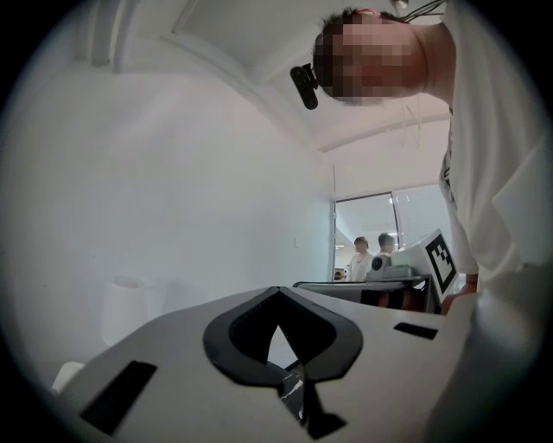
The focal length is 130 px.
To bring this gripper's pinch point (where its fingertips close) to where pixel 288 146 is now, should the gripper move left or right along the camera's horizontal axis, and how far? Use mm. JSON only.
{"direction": "right", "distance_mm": 122}

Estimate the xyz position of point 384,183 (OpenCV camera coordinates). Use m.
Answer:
(1.511, -0.533, 1.487)

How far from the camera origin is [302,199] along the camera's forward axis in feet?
4.56

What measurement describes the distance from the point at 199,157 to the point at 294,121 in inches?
66.51

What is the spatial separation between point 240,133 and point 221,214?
647 millimetres

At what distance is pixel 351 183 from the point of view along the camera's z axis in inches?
72.21

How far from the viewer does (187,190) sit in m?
0.59

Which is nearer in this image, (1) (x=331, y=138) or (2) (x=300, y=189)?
(2) (x=300, y=189)

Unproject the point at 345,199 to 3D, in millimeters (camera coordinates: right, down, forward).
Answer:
(1053, -343, 1849)

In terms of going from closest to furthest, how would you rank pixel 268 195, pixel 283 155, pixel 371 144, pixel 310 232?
pixel 268 195 → pixel 283 155 → pixel 310 232 → pixel 371 144

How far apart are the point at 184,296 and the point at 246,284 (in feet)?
1.23

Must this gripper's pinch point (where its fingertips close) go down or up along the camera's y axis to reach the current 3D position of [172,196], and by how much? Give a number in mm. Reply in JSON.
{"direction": "up", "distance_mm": 175}

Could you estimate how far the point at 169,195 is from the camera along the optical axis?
1.712 ft

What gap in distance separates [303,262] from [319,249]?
1.209ft

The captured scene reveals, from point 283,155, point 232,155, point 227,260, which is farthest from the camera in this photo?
point 283,155

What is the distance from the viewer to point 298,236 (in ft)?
4.08

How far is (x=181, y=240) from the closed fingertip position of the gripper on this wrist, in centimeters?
64.2

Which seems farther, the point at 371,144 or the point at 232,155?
the point at 371,144

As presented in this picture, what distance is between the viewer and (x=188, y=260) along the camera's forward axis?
557 millimetres

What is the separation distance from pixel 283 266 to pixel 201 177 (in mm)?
871

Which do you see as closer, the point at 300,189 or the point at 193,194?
the point at 193,194

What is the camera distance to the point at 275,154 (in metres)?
1.14

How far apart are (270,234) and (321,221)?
3.084 feet

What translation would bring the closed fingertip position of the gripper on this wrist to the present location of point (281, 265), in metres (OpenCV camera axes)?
(0.030, 0.299, 0.912)

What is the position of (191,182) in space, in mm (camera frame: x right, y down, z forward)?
(-451, -206, 604)

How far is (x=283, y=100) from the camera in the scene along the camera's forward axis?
4.801 ft

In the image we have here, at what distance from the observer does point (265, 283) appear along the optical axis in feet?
2.90
